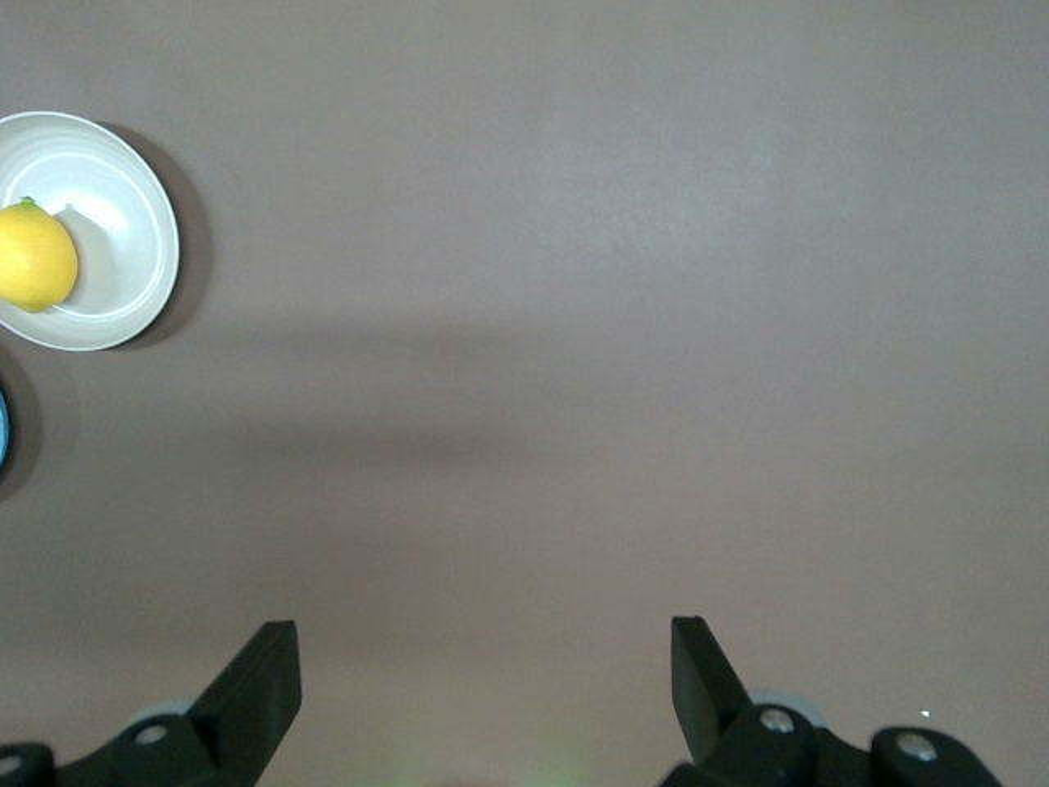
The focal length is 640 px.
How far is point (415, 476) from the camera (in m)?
0.59
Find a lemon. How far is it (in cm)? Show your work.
Position in the image: (35, 256)
Edges: (40, 207), (40, 310)
Apparent span = 310 - 207 = 103 px
Physical span ~ 8.4 cm
Depth = focal length * physical span / apparent span = 640 * 8.4 / 103 = 52.2 cm
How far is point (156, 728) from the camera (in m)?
0.10
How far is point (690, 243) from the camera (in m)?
0.55
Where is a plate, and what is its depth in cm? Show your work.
Position in the image: (130, 240)
Edges: (90, 122), (90, 348)
Apparent span = 348 - 122 = 226 px
Physical span ~ 19.0 cm
Depth = focal length * physical span / apparent span = 640 * 19.0 / 226 = 53.8 cm
